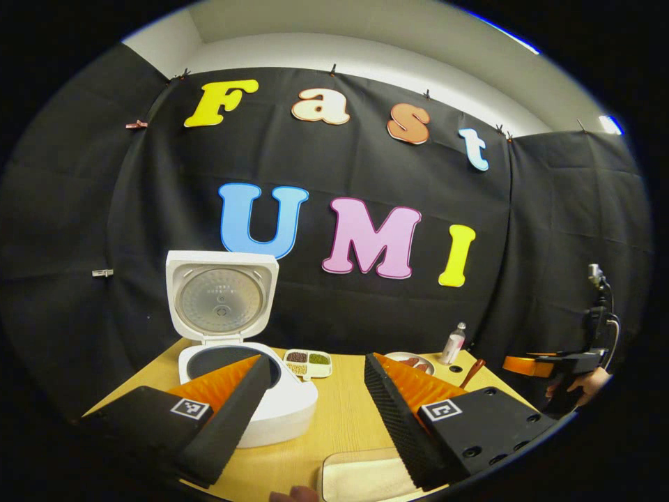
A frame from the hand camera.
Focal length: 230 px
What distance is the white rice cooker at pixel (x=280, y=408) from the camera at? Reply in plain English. Along the camera's viewing axis, the white rice cooker at pixel (x=280, y=408) is 0.252 meters out.
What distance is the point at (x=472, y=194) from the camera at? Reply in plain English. Along the camera's viewing axis, the point at (x=472, y=194) is 0.842 meters out.
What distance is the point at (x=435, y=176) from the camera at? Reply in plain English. Along the camera's viewing axis, the point at (x=435, y=176) is 0.811 meters out.
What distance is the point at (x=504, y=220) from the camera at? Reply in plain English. Along the camera's viewing axis, the point at (x=504, y=220) is 0.894 meters out.
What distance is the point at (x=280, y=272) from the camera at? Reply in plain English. Along the camera's viewing axis, the point at (x=280, y=272) is 0.765 meters out.
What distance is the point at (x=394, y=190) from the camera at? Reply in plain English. Along the camera's viewing axis, the point at (x=394, y=190) is 0.794 meters out.
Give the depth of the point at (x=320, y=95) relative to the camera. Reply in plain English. The point at (x=320, y=95) lies at roughly 0.728 meters from the camera.
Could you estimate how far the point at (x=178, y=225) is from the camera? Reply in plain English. Seen from the camera, the point at (x=178, y=225) lies at a depth of 0.683 meters.
